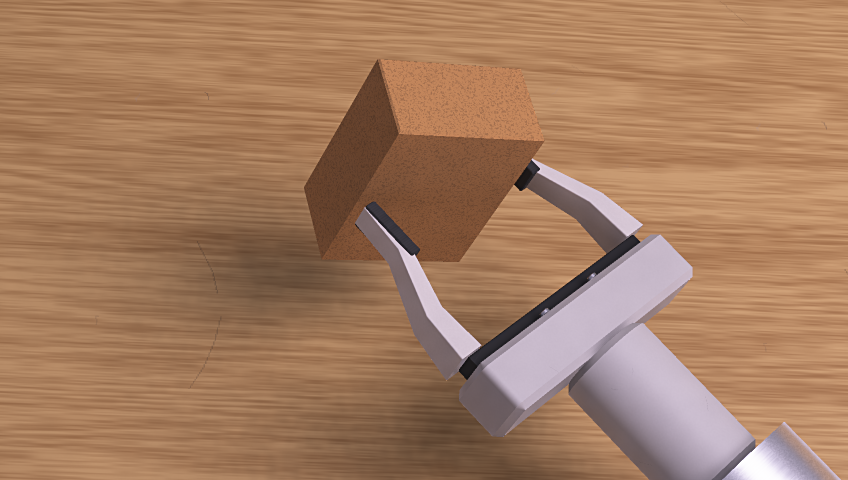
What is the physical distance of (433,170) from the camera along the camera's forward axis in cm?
83.6

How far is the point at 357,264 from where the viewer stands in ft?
3.186

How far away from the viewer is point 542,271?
3.206ft

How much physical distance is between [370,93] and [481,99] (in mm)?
47

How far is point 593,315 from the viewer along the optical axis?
0.835 m

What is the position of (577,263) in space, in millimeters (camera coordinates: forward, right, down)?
(981, 76, 12)

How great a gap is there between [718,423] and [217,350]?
25.1cm

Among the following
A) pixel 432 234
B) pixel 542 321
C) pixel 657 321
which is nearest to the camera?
pixel 542 321

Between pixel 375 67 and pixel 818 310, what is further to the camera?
pixel 818 310

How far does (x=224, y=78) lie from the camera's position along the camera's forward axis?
1026 mm

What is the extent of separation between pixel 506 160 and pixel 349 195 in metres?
0.069

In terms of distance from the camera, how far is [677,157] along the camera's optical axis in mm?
1021

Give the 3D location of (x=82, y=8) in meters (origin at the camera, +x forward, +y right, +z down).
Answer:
(1.044, -0.179, -0.121)

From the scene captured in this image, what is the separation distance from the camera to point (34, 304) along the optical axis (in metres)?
0.945

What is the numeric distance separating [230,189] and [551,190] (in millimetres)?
184

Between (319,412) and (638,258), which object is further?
(319,412)

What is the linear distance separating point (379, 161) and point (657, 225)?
0.222 m

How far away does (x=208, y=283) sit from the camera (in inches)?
37.75

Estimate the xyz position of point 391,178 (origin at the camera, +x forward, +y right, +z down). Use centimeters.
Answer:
(83.3, -1.4, -2.6)

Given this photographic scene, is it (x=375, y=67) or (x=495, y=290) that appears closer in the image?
(x=375, y=67)

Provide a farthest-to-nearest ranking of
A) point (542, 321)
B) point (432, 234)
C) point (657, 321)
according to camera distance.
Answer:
point (657, 321) > point (432, 234) > point (542, 321)

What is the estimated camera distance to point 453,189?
0.852 m

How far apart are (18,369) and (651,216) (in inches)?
12.59
